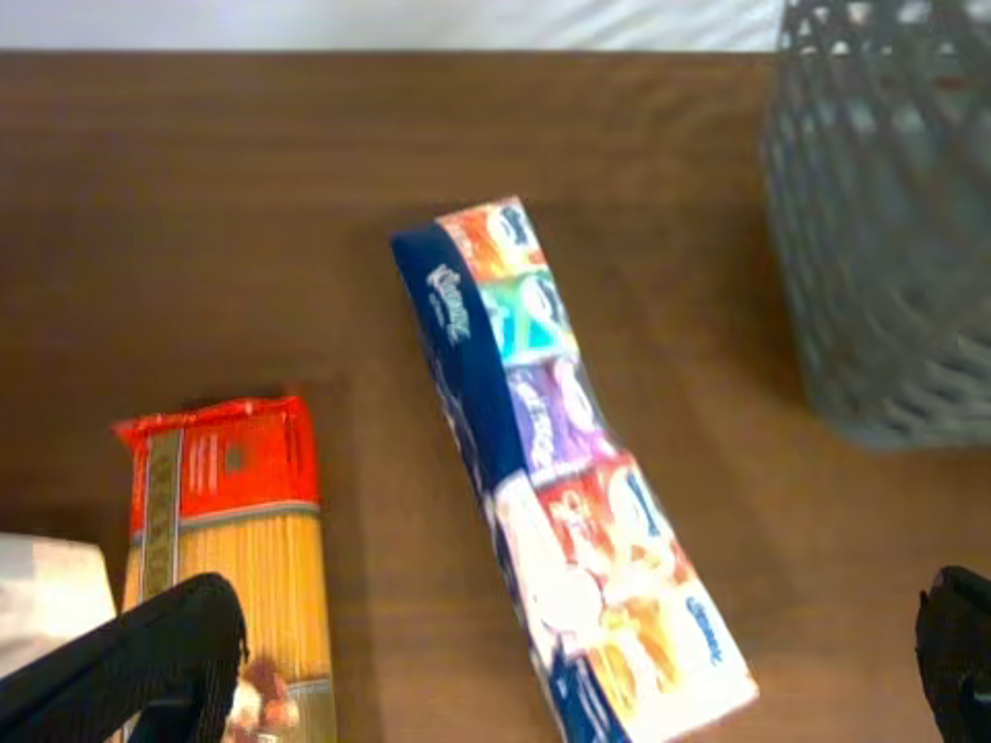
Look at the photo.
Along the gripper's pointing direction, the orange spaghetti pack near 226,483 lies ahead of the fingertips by 18.0 cm.
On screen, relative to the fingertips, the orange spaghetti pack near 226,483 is higher.
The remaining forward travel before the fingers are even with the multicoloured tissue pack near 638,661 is 10.7 cm.
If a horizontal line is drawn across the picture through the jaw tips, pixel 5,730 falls below it.
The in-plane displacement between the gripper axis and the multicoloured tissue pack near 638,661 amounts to 1.7 cm to the right and 13.5 cm down.
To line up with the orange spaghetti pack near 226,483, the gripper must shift left.
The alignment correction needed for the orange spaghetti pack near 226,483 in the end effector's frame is 16.9 cm to the left and 10.8 cm down.
